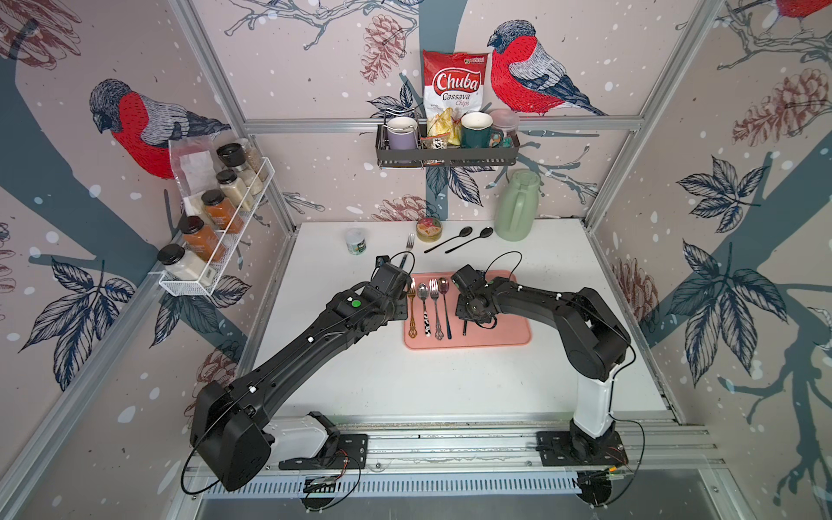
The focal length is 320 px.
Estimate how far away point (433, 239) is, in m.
1.180
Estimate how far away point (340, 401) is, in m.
0.834
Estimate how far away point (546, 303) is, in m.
0.581
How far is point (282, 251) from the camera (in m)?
1.224
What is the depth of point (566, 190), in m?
1.204
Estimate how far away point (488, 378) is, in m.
0.866
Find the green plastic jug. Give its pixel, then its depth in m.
(514, 216), 1.031 m
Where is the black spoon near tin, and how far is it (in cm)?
(467, 230), 120.3 cm
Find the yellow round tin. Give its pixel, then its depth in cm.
(429, 229), 117.0 cm
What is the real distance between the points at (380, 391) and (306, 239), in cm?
65.2
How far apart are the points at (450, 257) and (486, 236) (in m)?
0.164
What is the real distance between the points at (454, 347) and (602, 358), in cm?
46.0
